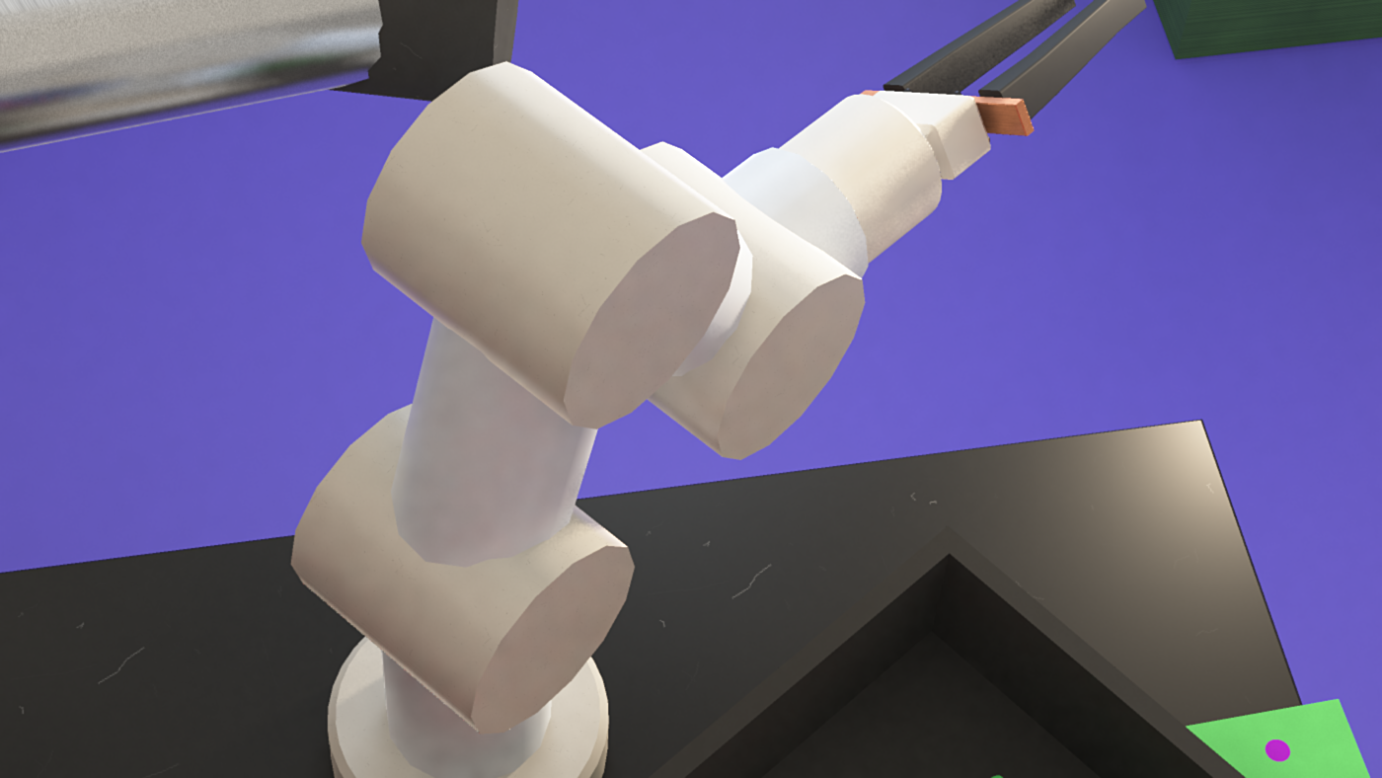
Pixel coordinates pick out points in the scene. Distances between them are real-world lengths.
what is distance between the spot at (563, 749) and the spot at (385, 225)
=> Roughly 33 centimetres
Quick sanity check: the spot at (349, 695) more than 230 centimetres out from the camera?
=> No
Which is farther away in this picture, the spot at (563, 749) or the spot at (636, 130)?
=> The spot at (636, 130)
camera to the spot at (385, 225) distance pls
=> Roughly 108 centimetres
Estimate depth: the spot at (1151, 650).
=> Roughly 140 centimetres
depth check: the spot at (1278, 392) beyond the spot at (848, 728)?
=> Yes
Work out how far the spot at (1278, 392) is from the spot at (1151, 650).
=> Roughly 93 centimetres
